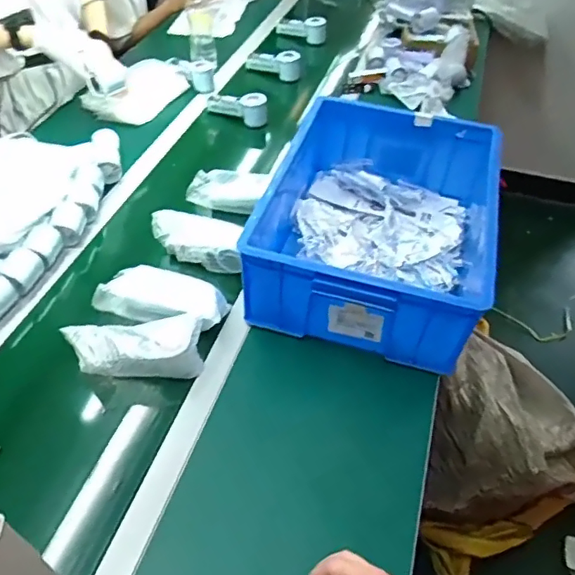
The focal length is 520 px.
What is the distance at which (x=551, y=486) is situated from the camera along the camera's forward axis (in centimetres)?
109.7

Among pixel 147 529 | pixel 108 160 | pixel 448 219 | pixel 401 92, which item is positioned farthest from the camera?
pixel 401 92

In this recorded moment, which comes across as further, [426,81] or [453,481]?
[426,81]

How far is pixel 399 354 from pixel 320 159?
49.3 centimetres

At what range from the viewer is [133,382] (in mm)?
766

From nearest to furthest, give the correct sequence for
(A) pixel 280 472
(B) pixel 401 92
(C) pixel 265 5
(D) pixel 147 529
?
(D) pixel 147 529 < (A) pixel 280 472 < (B) pixel 401 92 < (C) pixel 265 5

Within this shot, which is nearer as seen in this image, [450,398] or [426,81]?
[450,398]

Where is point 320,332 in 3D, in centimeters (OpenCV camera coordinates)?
(5.0, 6.9, 79.2)

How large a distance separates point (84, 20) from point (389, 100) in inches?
30.01

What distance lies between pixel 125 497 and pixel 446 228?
0.670m

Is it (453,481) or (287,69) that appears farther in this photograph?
(287,69)

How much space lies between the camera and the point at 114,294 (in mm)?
804

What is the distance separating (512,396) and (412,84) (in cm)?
78.7

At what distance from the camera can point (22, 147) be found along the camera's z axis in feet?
3.265

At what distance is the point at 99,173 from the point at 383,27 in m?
1.054

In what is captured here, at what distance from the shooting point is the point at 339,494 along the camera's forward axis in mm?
796

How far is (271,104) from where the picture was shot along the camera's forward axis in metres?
1.429

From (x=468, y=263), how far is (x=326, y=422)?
34.8 centimetres

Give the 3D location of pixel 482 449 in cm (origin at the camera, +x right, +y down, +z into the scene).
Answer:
(42.2, 35.1, 111.7)

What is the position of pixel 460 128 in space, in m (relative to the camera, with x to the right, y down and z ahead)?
(0.317, -0.290, 0.965)

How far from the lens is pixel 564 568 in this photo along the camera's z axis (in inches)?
49.01

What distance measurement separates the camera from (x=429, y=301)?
679 mm

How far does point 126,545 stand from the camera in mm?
603
